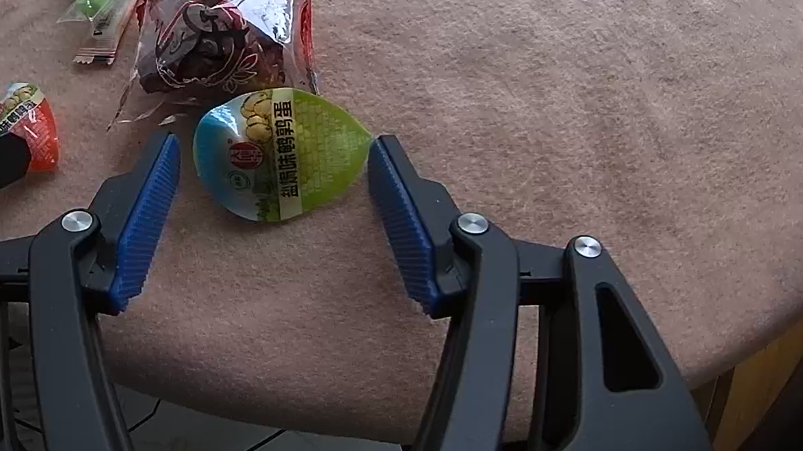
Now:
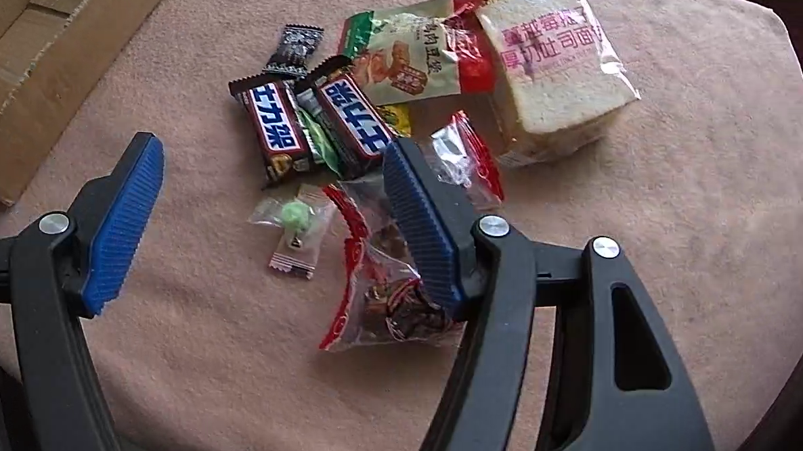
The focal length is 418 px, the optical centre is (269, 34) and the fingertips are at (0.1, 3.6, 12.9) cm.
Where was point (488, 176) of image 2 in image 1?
out of view
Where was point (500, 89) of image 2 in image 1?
out of view
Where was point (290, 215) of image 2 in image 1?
[86, 1]
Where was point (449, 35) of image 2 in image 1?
out of view
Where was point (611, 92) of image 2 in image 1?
out of view
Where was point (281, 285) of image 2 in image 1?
[85, 80]
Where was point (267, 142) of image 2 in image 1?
out of view
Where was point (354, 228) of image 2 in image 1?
out of view
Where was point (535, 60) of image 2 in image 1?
out of view
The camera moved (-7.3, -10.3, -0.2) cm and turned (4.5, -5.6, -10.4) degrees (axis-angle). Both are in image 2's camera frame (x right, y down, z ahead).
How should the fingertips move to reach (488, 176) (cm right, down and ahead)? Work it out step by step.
In image 1: out of view, so can't triangulate
Estimated depth ≈ 18.2 cm
Right of the camera ≈ 11.1 cm
Down from the camera ≈ 7.2 cm
From the fingertips = (right, down, depth) - fingertips = (11.1, 7.2, 18.2) - (0.1, 3.6, 12.9) = (11.0, 3.6, 5.3) cm
Between the fingers? no
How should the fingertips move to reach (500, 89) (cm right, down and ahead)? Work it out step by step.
In image 1: out of view, so can't triangulate
Estimated depth ≈ 20.3 cm
Right of the camera ≈ 12.6 cm
Down from the camera ≈ 3.0 cm
From the fingertips = (right, down, depth) - fingertips = (12.6, 3.0, 20.3) - (0.1, 3.6, 12.9) = (12.5, -0.6, 7.4) cm
Between the fingers? no
